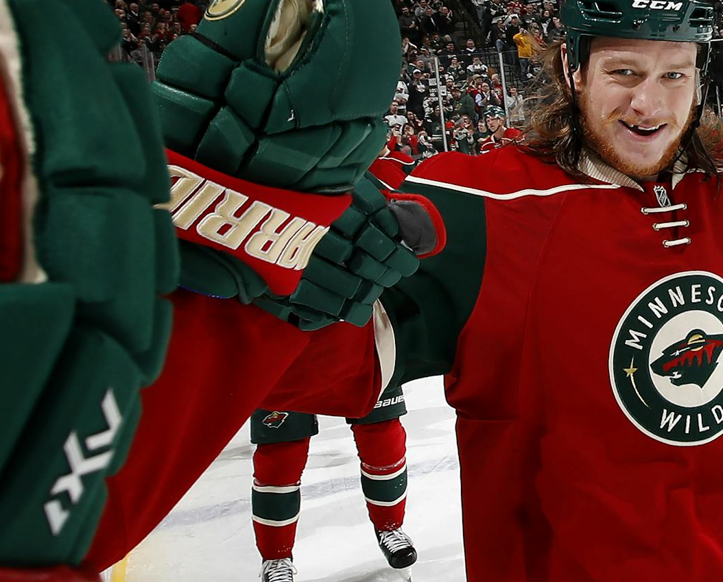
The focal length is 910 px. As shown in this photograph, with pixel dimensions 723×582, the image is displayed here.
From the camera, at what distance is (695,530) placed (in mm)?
1146

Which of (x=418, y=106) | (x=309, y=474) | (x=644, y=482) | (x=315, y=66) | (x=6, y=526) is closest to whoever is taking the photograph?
(x=6, y=526)

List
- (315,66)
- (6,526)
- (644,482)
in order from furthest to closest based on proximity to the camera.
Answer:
(644,482) > (315,66) > (6,526)

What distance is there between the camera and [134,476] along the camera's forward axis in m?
0.57

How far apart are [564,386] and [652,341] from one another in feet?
0.43

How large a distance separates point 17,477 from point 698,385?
101 cm

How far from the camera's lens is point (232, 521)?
3.26 m

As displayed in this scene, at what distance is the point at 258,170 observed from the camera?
60cm

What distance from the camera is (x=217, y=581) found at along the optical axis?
2845 millimetres

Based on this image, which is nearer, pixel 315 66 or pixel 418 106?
pixel 315 66

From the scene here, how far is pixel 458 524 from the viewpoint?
3043 mm

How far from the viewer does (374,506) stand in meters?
2.84

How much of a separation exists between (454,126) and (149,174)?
10.4 m

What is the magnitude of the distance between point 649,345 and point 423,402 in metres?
3.16

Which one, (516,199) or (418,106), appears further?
(418,106)

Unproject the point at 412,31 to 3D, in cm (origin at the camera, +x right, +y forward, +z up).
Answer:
(77, 1382, 393)

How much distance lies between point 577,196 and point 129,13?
11.9 meters

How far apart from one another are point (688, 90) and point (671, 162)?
4.0 inches

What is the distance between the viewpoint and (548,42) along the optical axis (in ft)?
5.03

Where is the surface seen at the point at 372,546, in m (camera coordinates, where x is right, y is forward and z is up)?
(0.04, 3.01, -0.85)

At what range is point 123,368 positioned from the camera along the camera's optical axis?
1.12 feet

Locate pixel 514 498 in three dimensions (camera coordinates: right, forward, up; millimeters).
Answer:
(200, 1180, -270)

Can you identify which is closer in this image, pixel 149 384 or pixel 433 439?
pixel 149 384
